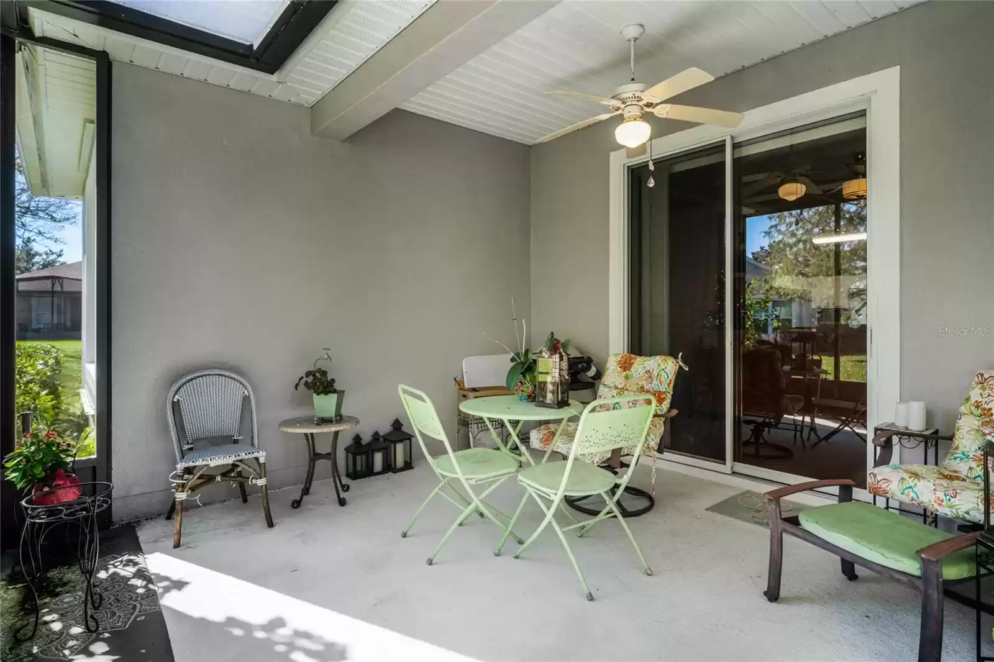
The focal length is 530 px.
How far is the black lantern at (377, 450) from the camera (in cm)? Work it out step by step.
Edge pixels: (377, 431), (380, 474)
Actual size ≈ 35.5 cm
Apparent size = √((380 - 377)² + (474 - 431)²) = 43 px
Depth = focal length × actual size / apparent size = 530 × 35.5 / 43 = 437.6 cm
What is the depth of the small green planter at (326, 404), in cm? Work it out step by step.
Edge pixels: (335, 390), (335, 421)
Actual size ≈ 22.3 cm
Apparent size = 421 - 390 = 31 px
Depth = focal length × actual size / apparent size = 530 × 22.3 / 31 = 381.3 cm
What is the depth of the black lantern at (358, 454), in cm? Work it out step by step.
Edge pixels: (356, 434), (358, 479)
Actual size ≈ 36.7 cm
Apparent size = √((358 - 356)² + (479 - 434)²) = 45 px
Depth = focal length × actual size / apparent size = 530 × 36.7 / 45 = 432.2 cm
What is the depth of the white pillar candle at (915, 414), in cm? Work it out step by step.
Edge pixels: (916, 400), (916, 431)
Actual size ≈ 17.3 cm
Apparent size = 431 - 400 = 31 px
Depth = focal length × actual size / apparent size = 530 × 17.3 / 31 = 295.8 cm
